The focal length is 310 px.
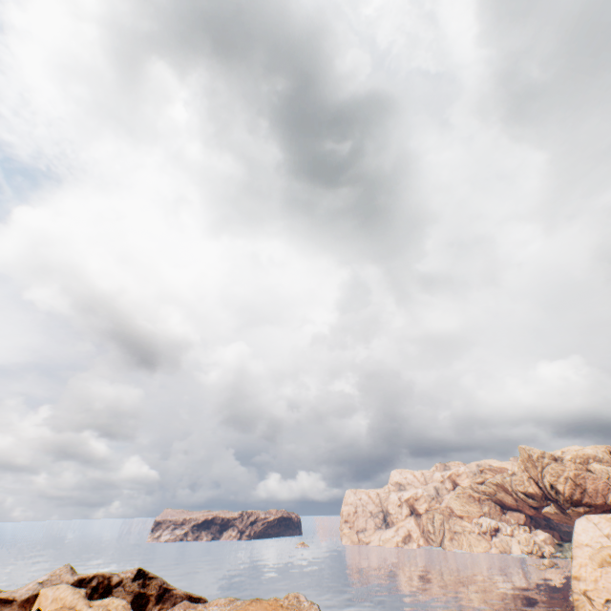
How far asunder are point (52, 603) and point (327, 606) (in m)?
59.3

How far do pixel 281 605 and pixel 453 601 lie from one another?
231 ft

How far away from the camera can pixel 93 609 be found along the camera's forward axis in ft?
159

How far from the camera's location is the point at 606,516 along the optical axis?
7069 centimetres

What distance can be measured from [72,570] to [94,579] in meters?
5.77

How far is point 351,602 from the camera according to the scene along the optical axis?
78.4 meters

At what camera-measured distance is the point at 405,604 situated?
77188 mm

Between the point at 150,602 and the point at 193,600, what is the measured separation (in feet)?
36.1

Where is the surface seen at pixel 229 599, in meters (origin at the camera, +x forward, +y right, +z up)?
(52.34, -13.00, -50.30)

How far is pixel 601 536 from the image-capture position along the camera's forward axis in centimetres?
6900

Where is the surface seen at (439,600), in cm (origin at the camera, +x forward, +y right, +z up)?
(7994, 3510, -7731)

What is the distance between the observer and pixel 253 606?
37.4 meters

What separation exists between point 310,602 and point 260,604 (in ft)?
72.4

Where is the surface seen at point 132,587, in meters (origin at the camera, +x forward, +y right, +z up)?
(64.94, -36.83, -59.97)

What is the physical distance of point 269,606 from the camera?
1491 inches

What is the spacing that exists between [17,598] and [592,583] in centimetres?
11162

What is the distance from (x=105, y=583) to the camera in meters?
62.2

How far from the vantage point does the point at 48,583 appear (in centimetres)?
5675
